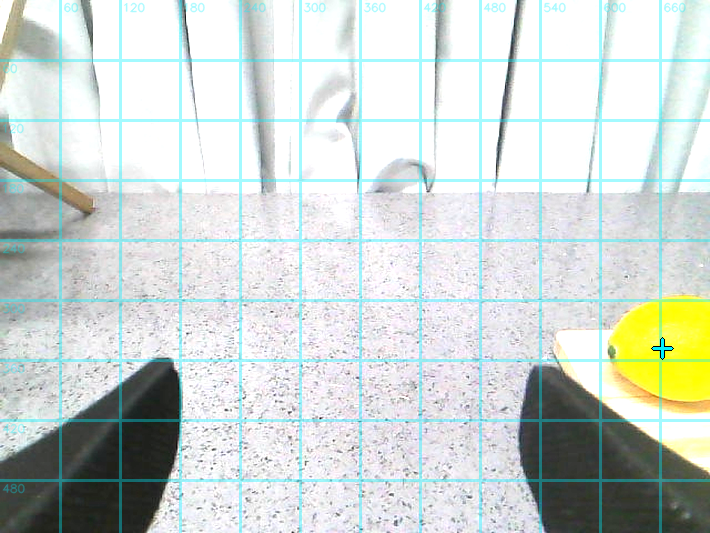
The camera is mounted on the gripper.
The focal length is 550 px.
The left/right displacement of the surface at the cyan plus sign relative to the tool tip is 19.0 cm right.
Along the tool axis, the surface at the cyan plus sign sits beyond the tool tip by 19.3 cm.
